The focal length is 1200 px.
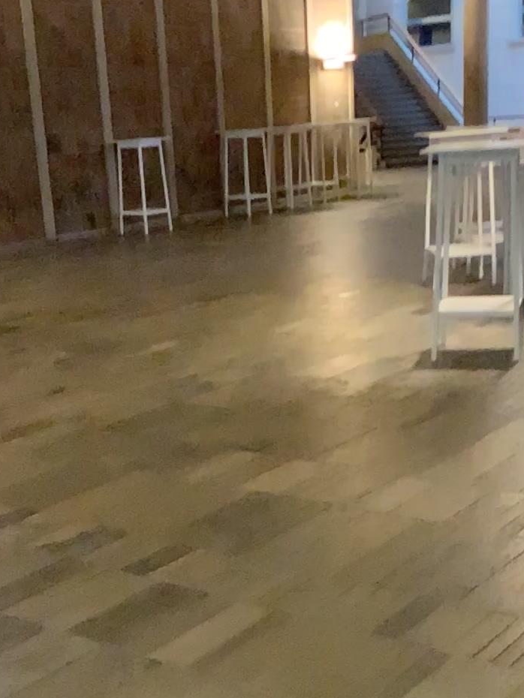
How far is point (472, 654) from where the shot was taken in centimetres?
324

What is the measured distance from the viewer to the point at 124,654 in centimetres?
334

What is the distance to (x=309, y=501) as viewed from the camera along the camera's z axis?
457 cm

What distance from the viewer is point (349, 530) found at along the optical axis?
4256 millimetres
